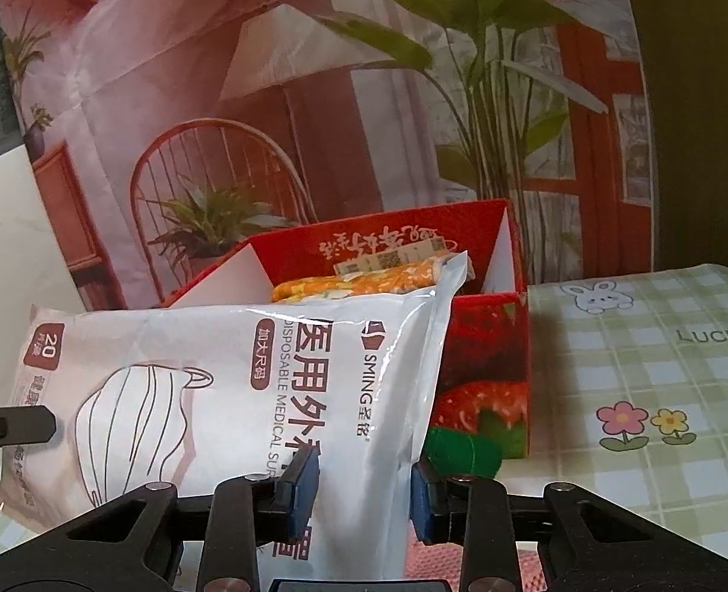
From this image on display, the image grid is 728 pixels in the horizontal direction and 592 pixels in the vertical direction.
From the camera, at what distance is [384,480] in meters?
0.13

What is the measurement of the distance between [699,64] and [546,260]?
1.212 ft

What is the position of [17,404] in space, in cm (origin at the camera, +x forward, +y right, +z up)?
(18.5, -18.8, -5.1)

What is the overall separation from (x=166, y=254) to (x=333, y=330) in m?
0.80

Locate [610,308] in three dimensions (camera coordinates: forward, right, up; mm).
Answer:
(445, 272, -7)

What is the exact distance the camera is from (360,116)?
60.5 cm

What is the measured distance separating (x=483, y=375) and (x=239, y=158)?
581 millimetres

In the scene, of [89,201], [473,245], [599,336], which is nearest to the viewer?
[599,336]

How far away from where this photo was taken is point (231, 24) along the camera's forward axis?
0.59 meters

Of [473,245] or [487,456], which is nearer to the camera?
[487,456]

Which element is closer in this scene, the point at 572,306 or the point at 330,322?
the point at 330,322

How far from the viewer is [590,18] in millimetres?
432

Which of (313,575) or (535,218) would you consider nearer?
(313,575)

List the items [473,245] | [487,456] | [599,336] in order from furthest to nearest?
[473,245]
[599,336]
[487,456]

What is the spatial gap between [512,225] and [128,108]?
733 mm

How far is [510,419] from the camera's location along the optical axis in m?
0.28

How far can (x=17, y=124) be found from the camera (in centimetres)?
98.3

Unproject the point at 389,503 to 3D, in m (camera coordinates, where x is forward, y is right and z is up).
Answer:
(0.126, 0.008, -0.062)

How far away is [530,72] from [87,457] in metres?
0.59

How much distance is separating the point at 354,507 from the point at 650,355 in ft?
1.14

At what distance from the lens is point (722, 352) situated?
32.0 centimetres

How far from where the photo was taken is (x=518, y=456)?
28.9 cm

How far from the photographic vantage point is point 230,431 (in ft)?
0.50
